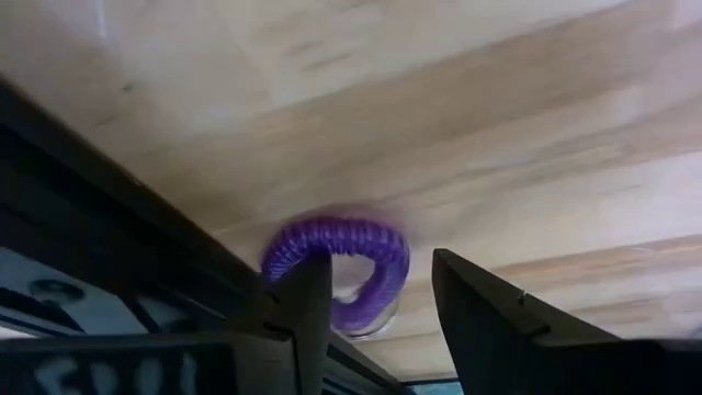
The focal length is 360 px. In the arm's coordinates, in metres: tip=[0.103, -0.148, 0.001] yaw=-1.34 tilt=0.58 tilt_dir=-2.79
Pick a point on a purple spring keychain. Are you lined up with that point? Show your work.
Purple spring keychain: pixel (377, 244)
Spot straight below the gripper: (386, 262)
Gap right in the image ≈ -0.003 m
Gap up in the image ≈ 0.016 m
Image right, in the arm's axes = (cos(yaw), sin(yaw)) = (cos(-1.34), sin(-1.34)) = (0.229, -0.973)
Image up, in the arm's axes = (-sin(yaw), cos(yaw)) = (0.973, 0.229)
Move = gap right × image right + gap up × image up = -0.003 × (0.229, -0.973) + 0.016 × (0.973, 0.229) = (0.015, 0.007) m
Goal = tip + move = (0.103, -0.148) + (0.015, 0.007) = (0.118, -0.141) m
Length of the move = √(0.015² + 0.007²) = 0.017 m
Lined up (within 0.02 m)? 0.017 < 0.02, so yes
